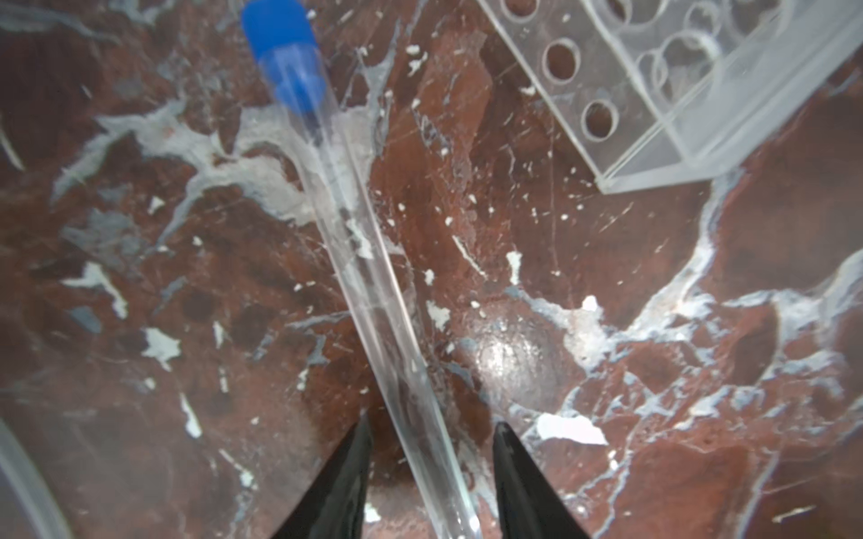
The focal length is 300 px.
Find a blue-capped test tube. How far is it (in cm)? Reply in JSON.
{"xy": [277, 27], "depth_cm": 6.6}
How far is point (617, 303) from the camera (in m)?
0.102
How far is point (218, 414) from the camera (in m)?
0.093
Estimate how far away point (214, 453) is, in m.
0.094
